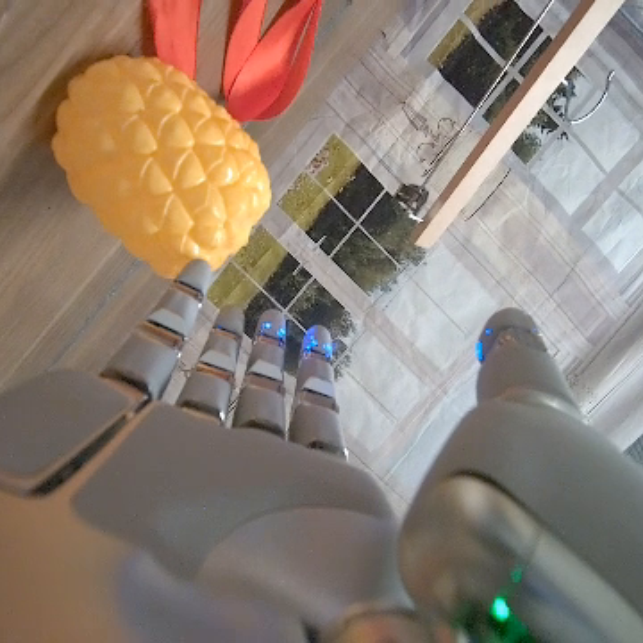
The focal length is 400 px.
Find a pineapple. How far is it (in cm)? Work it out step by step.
Location: (156, 152)
Opposite edges: (100, 219), (215, 104)
Size in pixels = sqrt((215 - 100)^2 + (219 - 104)^2) = 163 px
Real size ≈ 7.5 cm
Depth = focal length * real size / size in pixels = 400 * 7.5 / 163 = 18.4 cm
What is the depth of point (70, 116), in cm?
17.8
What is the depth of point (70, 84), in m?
0.177
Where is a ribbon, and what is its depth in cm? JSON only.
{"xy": [267, 56], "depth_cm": 31.7}
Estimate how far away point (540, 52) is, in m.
0.682
